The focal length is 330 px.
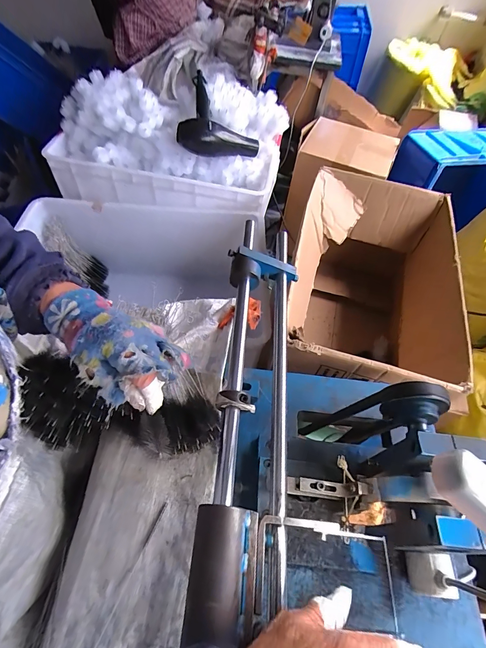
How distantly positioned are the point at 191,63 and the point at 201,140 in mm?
516

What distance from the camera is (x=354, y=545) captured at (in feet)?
1.16

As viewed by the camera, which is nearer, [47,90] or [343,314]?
[343,314]

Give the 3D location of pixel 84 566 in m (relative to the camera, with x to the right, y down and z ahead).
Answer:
(-0.159, 0.243, 0.328)

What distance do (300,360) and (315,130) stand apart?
99.5cm

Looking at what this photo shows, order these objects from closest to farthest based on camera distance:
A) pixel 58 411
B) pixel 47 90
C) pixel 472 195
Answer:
pixel 58 411 → pixel 472 195 → pixel 47 90

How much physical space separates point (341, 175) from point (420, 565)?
31.32 inches

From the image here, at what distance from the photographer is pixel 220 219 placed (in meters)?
0.89

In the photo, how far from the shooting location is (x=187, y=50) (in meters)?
1.15

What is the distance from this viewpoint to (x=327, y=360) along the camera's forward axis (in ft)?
1.80

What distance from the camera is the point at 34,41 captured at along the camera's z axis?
173.6 centimetres

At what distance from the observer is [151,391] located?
0.29m

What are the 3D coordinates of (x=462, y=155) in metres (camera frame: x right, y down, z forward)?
(0.687, -0.526, 1.075)

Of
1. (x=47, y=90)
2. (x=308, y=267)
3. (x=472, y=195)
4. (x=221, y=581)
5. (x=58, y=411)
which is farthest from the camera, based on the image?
(x=47, y=90)

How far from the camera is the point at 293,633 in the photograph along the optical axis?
20.4cm

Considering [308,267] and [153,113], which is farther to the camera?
[153,113]

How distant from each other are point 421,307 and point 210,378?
50.3 cm

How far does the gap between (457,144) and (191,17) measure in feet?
3.43

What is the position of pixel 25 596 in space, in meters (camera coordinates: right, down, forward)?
(-0.216, 0.269, 0.322)

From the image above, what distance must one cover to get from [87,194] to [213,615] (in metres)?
0.99

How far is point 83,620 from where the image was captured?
12.07 inches

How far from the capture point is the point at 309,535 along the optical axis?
353 millimetres
